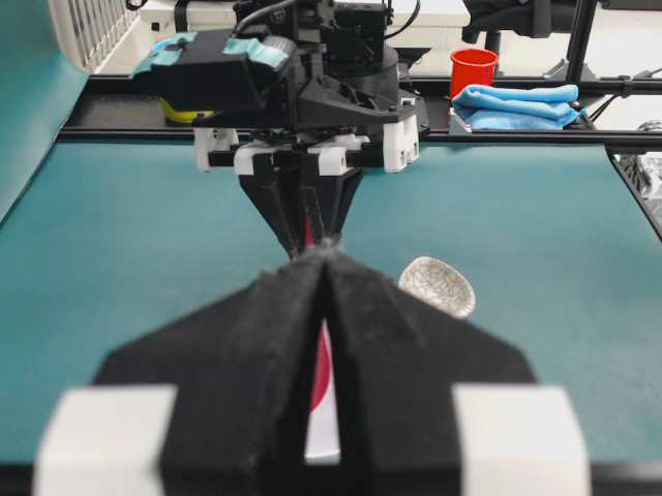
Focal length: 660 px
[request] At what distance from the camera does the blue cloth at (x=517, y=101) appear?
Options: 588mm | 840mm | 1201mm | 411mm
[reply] 840mm
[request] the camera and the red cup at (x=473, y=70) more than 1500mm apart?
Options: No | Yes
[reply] No
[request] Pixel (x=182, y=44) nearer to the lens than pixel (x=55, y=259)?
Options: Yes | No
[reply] Yes
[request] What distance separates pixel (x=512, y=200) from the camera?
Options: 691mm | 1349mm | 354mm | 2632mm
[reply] 691mm
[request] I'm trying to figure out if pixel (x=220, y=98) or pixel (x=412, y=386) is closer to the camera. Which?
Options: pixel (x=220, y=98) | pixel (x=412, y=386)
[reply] pixel (x=412, y=386)
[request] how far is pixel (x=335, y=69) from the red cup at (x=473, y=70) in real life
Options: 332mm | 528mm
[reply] 332mm
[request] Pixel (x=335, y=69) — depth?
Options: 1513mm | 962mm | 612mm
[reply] 612mm
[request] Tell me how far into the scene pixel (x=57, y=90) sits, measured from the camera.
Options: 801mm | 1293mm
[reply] 801mm
